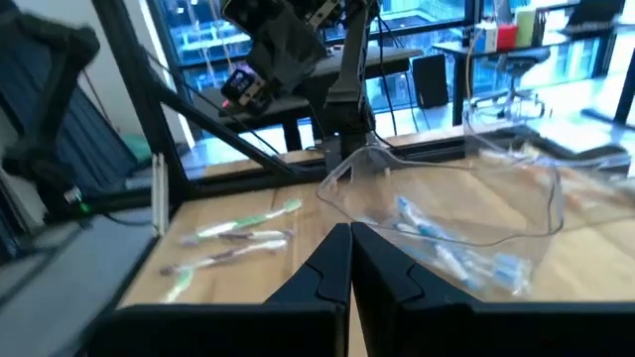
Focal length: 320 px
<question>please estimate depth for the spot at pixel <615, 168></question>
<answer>Maybe 49.4 cm.</answer>
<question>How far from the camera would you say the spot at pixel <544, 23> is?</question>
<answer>200.1 cm or so.</answer>
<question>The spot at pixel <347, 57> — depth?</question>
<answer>58.7 cm from the camera.</answer>
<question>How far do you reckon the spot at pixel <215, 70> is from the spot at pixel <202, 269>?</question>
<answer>~343.3 cm</answer>
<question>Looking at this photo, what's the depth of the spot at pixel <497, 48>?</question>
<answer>Looks like 202.7 cm.</answer>
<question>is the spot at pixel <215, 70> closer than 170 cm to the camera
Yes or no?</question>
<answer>No.</answer>
